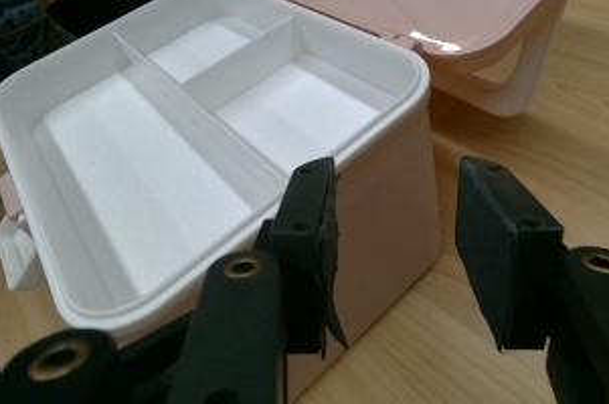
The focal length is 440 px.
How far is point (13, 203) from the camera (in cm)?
17.9
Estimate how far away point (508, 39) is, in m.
0.21
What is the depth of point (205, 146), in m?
0.21
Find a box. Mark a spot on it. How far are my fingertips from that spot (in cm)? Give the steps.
Where the fingertips would meet: at (395, 195), depth: about 11.2 cm
Box: at (160, 124), depth: about 23.8 cm
Ahead = object depth - fingertip depth = 23.8 - 11.2 = 12.6 cm
Right of the fingertips: about -11.7 cm
Down from the fingertips: about -2.9 cm
Distance = sqrt(ahead^2 + right^2 + down^2) = sqrt(12.6^2 + (-11.7)^2 + (-2.9)^2) = 17.4 cm
